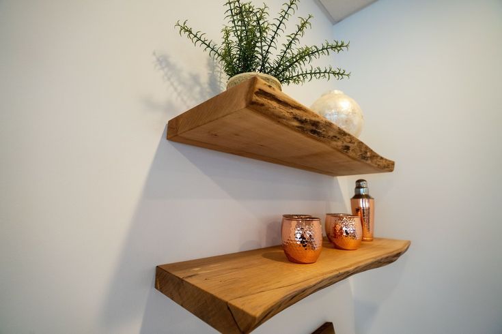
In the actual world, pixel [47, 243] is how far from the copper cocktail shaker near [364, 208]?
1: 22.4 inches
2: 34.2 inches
2: 34.2 inches
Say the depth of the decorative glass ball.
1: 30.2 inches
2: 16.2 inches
1: 30.2 inches
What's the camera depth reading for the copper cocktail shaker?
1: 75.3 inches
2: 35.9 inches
2: 35.9 inches
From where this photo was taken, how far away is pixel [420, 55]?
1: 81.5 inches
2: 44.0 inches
2: 44.0 inches
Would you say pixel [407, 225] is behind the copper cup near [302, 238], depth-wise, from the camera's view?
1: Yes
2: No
1: Yes
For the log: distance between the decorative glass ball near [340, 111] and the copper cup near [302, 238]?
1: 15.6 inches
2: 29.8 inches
1: 15.6 inches
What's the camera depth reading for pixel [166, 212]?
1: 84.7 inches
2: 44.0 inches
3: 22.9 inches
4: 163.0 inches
3: 22.9 inches
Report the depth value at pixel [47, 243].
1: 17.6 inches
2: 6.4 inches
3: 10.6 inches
1: 17.6 inches
